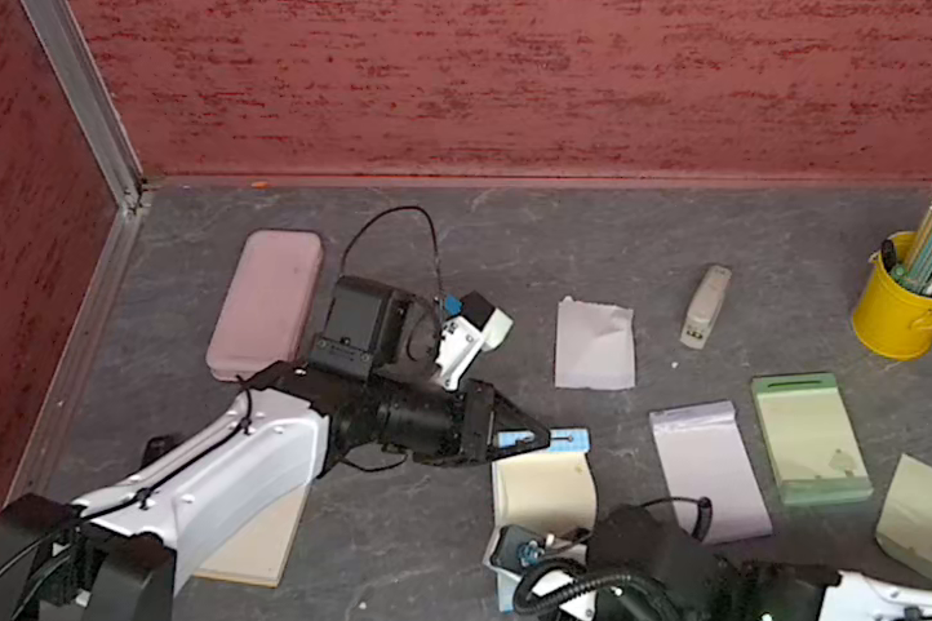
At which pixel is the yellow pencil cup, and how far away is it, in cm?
(893, 320), 101.8 cm
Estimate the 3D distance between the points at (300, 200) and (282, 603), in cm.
52.8
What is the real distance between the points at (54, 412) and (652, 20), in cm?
81.5
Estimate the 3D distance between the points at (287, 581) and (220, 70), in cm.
60.7
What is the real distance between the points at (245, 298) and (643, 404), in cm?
47.5
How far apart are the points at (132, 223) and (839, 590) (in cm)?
101.2
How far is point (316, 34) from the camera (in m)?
1.085
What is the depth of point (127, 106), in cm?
117.7
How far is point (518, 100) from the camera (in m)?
1.156
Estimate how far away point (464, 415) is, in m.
0.757
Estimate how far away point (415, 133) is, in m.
1.209
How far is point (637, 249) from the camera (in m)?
1.165
